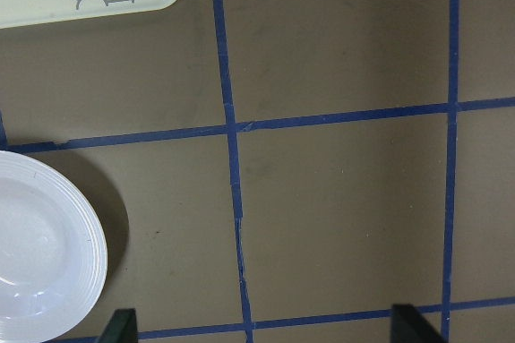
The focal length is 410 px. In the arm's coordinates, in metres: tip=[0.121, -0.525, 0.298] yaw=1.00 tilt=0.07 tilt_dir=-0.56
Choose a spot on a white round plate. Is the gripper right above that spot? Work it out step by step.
White round plate: pixel (24, 248)
Spot straight below the gripper: (241, 173)
Gap right in the picture ≈ -0.247 m
Gap up in the picture ≈ -0.081 m
Picture right, in the arm's axes = (cos(yaw), sin(yaw)) = (cos(1.00), sin(1.00)) = (0.540, 0.841)
Picture up, in the arm's axes = (-sin(yaw), cos(yaw)) = (-0.841, 0.540)
Move = gap right × picture right + gap up × picture up = -0.247 × (0.540, 0.841) + (-0.081) × (-0.841, 0.540) = (-0.065, -0.251) m
New position = tip + move = (0.121, -0.525) + (-0.065, -0.251) = (0.056, -0.776) m
Distance to move = √((-0.065)² + (-0.251)²) = 0.259 m
Lined up (within 0.02 m)? 0.259 ≥ 0.02, so no
